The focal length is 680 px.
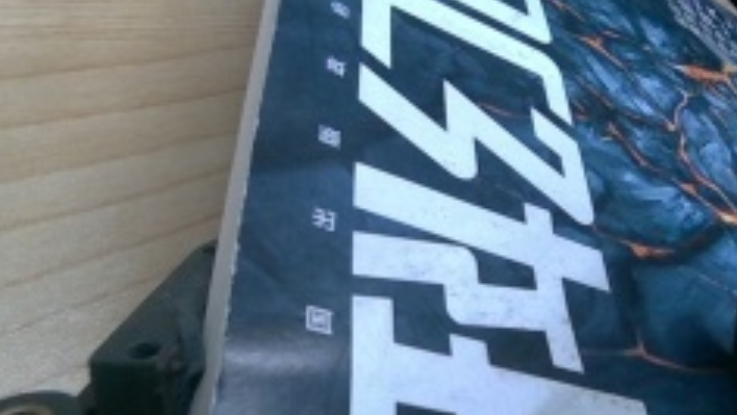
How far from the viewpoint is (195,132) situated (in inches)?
5.79

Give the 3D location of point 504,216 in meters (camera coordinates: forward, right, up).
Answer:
(0.085, 0.017, -0.001)

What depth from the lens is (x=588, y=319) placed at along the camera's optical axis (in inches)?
3.17

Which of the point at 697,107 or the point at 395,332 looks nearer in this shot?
the point at 395,332

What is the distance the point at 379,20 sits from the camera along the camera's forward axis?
9.8cm

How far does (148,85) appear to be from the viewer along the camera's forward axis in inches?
5.83

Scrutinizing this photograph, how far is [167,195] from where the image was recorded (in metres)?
0.134

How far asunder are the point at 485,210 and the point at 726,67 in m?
0.135

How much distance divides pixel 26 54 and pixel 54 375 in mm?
66

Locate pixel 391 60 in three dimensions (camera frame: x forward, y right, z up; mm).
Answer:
(94, 3, 20)

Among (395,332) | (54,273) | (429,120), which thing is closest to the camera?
(395,332)

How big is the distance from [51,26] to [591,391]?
12.8 centimetres

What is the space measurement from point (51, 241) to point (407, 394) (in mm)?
79

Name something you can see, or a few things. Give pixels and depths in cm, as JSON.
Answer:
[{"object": "magazine", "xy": [479, 248], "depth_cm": 7.9}]

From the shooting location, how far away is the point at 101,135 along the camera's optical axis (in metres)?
0.135

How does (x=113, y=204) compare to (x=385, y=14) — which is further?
(x=113, y=204)

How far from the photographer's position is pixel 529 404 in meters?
0.068

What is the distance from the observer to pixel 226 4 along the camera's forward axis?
0.177m
